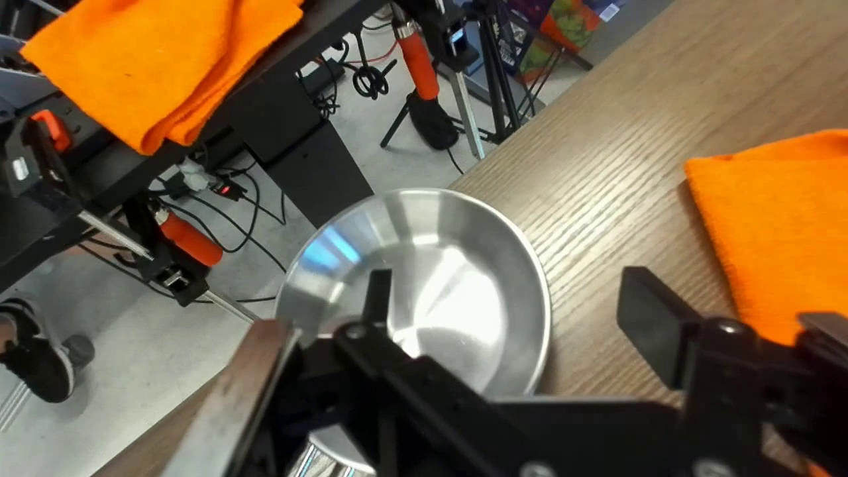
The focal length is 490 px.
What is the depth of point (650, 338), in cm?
14.5
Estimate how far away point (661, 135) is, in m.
0.28
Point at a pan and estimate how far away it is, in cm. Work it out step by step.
Location: (467, 318)
Edges: (305, 246), (550, 317)
Span in pixels = √((550 − 305)² + (317 − 246)²) = 255 px
True span ≈ 13.5 cm
Distance from the camera = focal length × true span / span in pixels = 490 × 13.5 / 255 = 25.9 cm
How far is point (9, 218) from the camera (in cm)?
31.0
